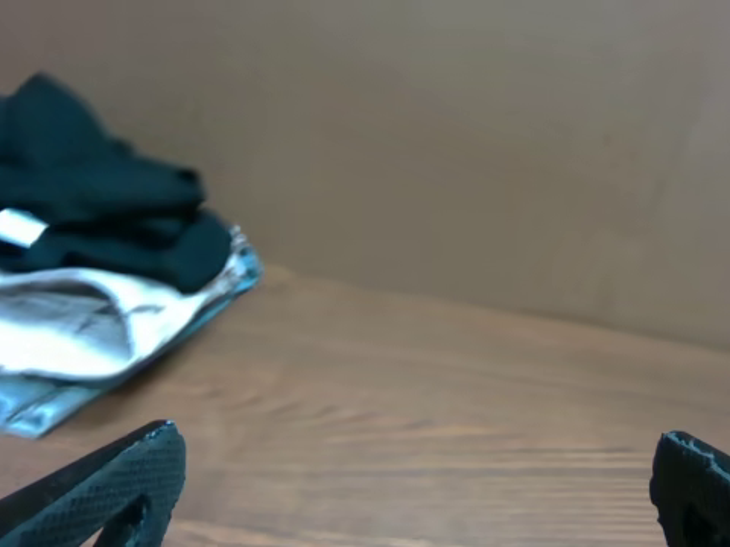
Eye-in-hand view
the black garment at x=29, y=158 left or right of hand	left
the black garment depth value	355mm
